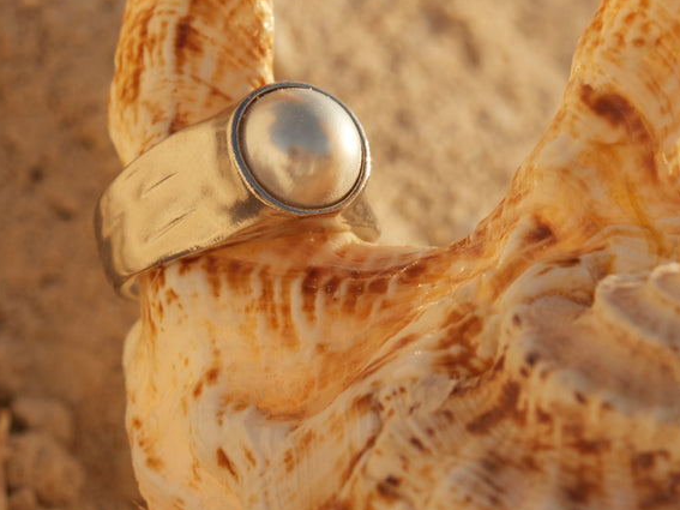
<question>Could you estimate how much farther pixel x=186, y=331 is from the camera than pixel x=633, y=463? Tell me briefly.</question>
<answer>Something like 2 centimeters.</answer>
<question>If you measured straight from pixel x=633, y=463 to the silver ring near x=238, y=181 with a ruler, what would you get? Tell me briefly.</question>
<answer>~4 centimeters</answer>
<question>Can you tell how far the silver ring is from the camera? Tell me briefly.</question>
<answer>Estimated at 13 centimeters.</answer>
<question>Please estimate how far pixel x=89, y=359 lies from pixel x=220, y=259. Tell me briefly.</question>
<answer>~4 centimeters</answer>
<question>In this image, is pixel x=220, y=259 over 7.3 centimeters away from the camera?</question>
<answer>yes</answer>
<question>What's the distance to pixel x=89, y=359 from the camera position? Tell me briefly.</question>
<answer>17 centimeters, roughly.</answer>
